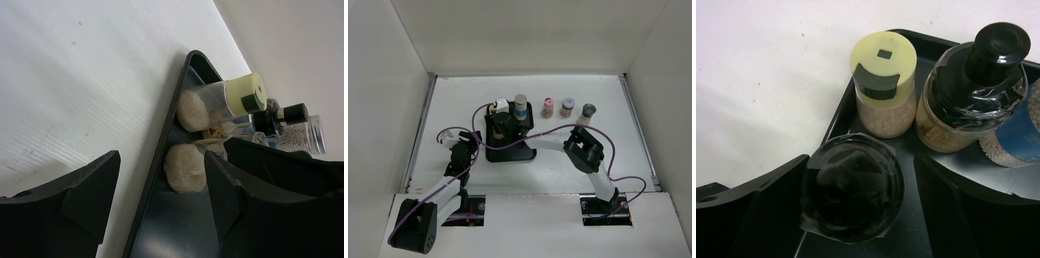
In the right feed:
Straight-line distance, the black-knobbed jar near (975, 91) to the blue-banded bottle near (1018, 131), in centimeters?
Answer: Around 6 centimeters.
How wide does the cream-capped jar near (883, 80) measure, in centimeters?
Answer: Around 4 centimeters.
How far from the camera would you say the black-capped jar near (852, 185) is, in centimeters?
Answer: Around 12 centimeters.
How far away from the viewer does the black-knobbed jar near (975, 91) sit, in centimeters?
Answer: Around 12 centimeters.
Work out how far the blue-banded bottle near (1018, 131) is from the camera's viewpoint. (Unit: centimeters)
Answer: Around 15 centimeters.
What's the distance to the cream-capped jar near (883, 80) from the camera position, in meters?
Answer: Around 0.14 meters.
